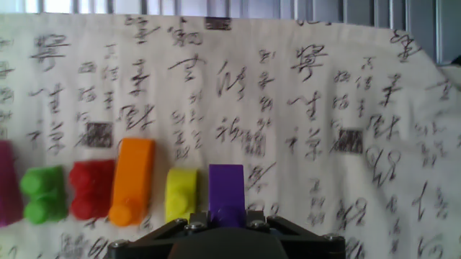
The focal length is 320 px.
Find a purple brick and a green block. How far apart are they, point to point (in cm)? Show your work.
Purple brick: at (11, 206), depth ≈ 36.2 cm
Green block: at (42, 180), depth ≈ 34.9 cm
Offset in the image plane ≈ 5.2 cm
Depth offset = 36.2 - 34.9 = 1.3 cm
Total distance = √(offset in the image plane² + depth offset²) = √(5.2² + 1.3²) = 5.4 cm
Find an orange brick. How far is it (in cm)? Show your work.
Location: (135, 162)
Edges: (125, 225), (139, 139)
Size in pixels = √((139 - 125)² + (225 - 139)²) = 87 px
Physical size ≈ 9.3 cm
Distance = focal length × physical size / size in pixels = 320 × 9.3 / 87 = 34.2 cm
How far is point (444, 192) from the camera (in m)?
0.402
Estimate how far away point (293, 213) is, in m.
0.396
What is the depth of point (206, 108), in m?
0.391
